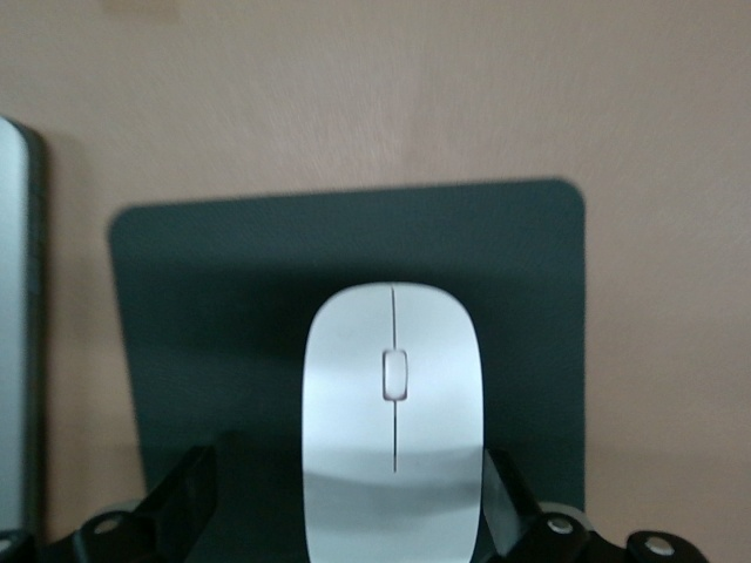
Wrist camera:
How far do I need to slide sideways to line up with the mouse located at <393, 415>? right: 15 millimeters
